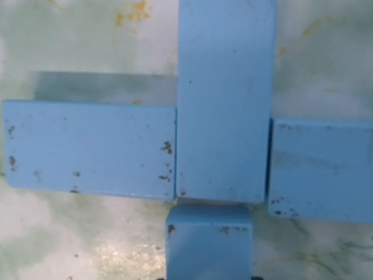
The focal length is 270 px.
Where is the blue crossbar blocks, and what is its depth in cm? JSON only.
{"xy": [90, 149], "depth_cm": 9.1}
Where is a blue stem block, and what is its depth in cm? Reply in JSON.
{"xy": [226, 92], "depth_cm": 8.3}
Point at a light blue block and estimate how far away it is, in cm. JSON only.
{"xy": [209, 251], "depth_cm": 8.6}
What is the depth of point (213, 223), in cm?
8.5
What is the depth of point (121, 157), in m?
0.09
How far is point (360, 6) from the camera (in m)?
0.09
